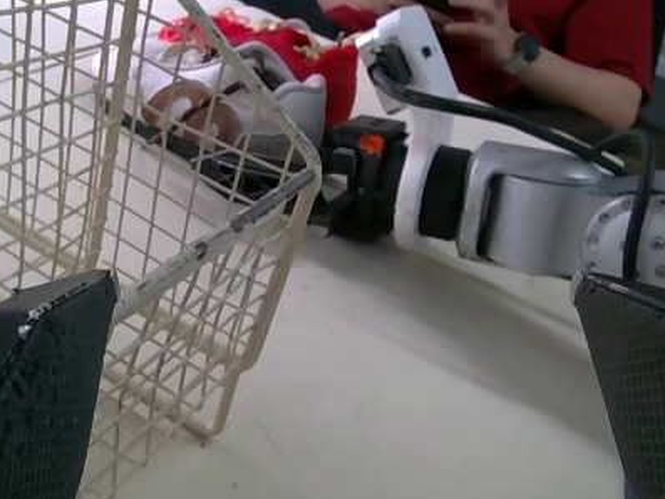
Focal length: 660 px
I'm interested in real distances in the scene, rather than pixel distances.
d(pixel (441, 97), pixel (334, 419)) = 15.2 cm
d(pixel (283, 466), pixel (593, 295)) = 15.8 cm
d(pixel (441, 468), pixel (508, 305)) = 13.5 cm
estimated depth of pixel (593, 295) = 10.0 cm
